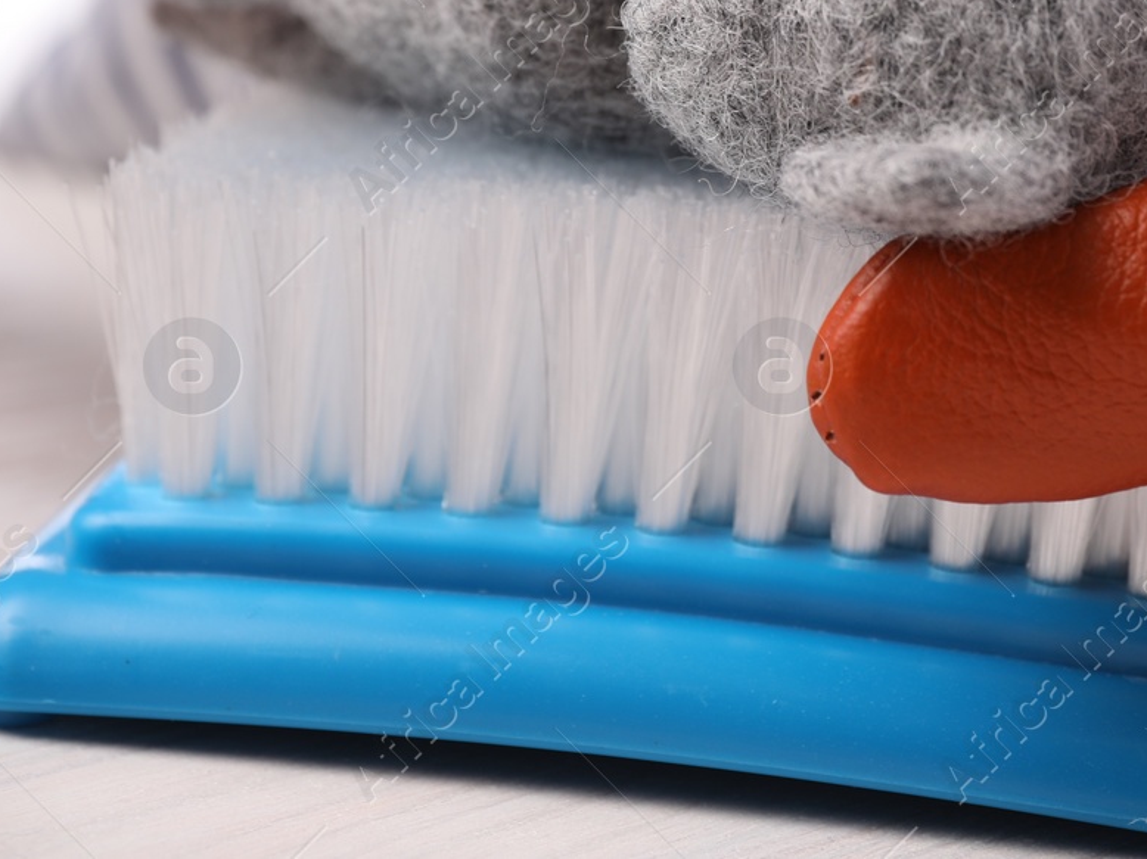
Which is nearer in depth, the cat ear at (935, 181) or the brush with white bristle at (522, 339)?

cat ear

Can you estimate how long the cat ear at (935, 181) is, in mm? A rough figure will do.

17

